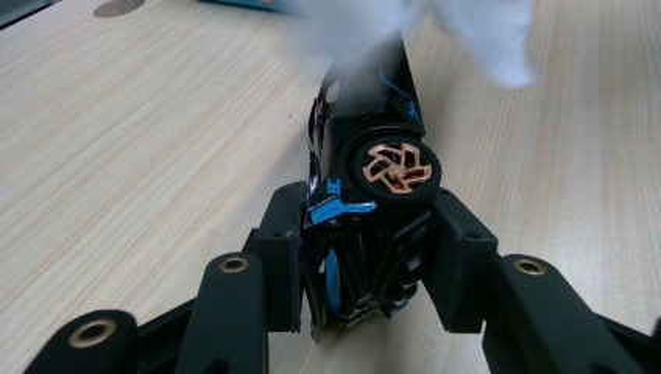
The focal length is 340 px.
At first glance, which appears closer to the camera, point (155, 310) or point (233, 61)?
point (155, 310)

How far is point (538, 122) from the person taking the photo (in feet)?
0.58

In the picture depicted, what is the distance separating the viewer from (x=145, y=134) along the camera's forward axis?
0.664 ft

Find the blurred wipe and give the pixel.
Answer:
(468, 30)

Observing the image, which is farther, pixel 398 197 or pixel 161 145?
pixel 161 145

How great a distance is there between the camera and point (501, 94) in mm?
195

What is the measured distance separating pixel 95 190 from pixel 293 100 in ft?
0.40

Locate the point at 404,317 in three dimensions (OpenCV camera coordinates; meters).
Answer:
(0.027, 0.048, 0.122)

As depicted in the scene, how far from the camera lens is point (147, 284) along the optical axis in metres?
0.14

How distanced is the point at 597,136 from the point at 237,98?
0.662 feet

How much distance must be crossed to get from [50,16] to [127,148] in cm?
25.9

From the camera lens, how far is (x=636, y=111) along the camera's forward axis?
0.578 ft

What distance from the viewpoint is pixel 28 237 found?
0.16 meters

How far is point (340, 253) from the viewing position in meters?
0.08

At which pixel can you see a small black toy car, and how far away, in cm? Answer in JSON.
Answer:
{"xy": [367, 179], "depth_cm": 7.6}

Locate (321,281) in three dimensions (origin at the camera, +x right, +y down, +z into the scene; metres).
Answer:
(-0.002, 0.022, 0.080)

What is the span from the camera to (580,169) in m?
0.16

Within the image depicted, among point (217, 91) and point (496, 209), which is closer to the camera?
point (496, 209)

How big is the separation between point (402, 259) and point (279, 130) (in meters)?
0.14
